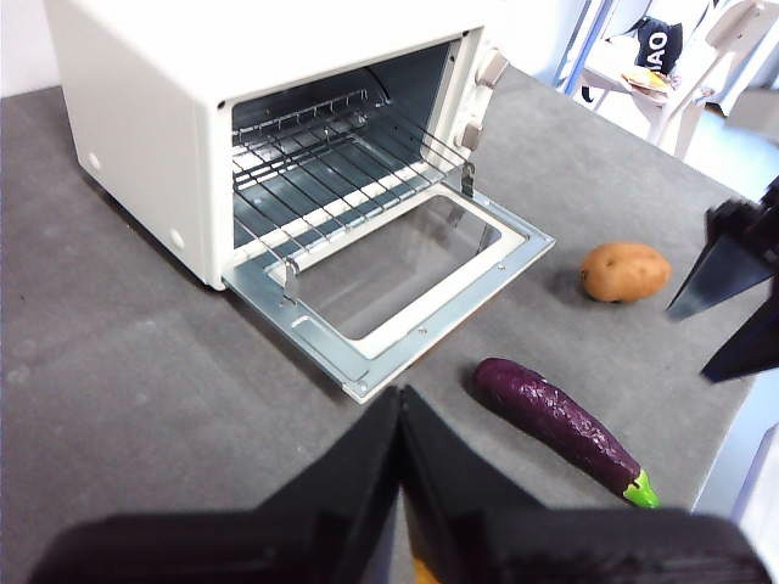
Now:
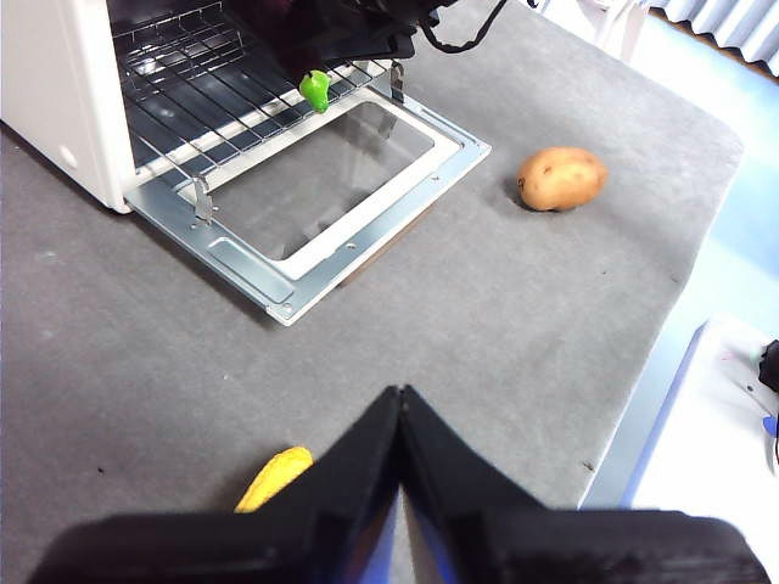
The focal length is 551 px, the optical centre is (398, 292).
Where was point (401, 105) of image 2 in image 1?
[470, 199]
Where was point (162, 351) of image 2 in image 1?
[243, 419]
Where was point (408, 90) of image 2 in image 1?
[476, 185]
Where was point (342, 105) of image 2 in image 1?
[416, 198]
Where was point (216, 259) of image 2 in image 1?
[299, 336]
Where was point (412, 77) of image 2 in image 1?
[478, 172]
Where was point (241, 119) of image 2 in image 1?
[326, 209]
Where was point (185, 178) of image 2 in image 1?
[276, 260]
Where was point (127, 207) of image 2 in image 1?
[222, 284]
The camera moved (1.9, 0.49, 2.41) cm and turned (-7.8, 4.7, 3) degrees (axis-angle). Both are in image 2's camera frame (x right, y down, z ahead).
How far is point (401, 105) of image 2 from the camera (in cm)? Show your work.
In image 1: (470, 199)
Lens distortion: small
Corrected for the turn = (470, 199) rotated by (7.8, -4.7, -3) degrees = (419, 118)
Disparity in x = 419 - 401 = 18 px
Pixels from centre = 419 - 398 = 21 px
Depth = (focal length * move right - pixels from centre * move ahead) / disparity = (551 * 1.9 - 21 * 2.41) / 18 = (1046.9 - 50.61) / 18 = 996.29 / 18 = 55.3 cm
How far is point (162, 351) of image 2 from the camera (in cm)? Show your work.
In image 1: (243, 419)
Lens distortion: small
Corrected for the turn = (243, 419) rotated by (7.8, -4.7, -3) degrees = (202, 353)
Disparity in x = 202 - 162 = 40 px
Pixels from centre = 202 - 398 = -196 px
Depth = (focal length * move right - pixels from centre * move ahead) / disparity = (551 * 1.9 - (-196) * 2.41) / 40 = (1046.9 - (-472.36)) / 40 = 1519.26 / 40 = 38.0 cm
